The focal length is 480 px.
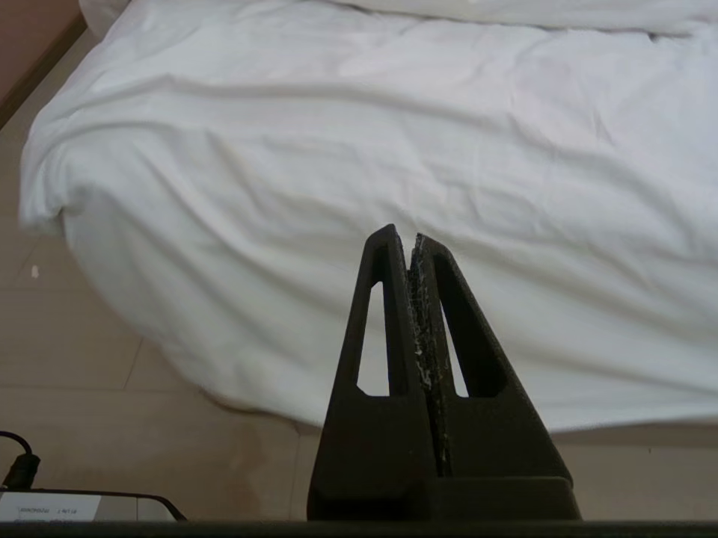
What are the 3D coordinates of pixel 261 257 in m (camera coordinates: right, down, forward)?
(-0.074, -0.009, 0.373)

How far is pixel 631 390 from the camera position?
1.485 ft

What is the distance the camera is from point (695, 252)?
1.093ft

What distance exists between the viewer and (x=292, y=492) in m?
0.717

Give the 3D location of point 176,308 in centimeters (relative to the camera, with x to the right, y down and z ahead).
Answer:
(-15.4, 3.3, 41.8)

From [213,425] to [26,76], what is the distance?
3.825 ft

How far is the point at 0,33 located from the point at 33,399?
0.997 meters

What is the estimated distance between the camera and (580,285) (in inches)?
14.24

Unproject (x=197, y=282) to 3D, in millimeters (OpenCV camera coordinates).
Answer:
(-131, 11, 398)

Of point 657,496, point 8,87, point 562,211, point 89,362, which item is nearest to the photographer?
point 562,211

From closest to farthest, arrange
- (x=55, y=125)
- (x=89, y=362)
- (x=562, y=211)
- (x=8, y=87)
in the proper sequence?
(x=562, y=211) → (x=55, y=125) → (x=89, y=362) → (x=8, y=87)

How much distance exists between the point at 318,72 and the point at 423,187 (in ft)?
0.416

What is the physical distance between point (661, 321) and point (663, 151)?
140mm

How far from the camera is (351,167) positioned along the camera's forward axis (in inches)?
13.61

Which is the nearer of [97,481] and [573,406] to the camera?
[573,406]

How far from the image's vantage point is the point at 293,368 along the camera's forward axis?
0.462 metres

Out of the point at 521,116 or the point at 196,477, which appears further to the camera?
the point at 196,477

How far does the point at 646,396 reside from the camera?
45.7 centimetres

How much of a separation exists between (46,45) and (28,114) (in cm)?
25.1

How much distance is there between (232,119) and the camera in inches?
14.19

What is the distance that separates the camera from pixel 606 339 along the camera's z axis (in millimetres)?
408

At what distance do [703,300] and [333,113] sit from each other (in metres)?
0.312
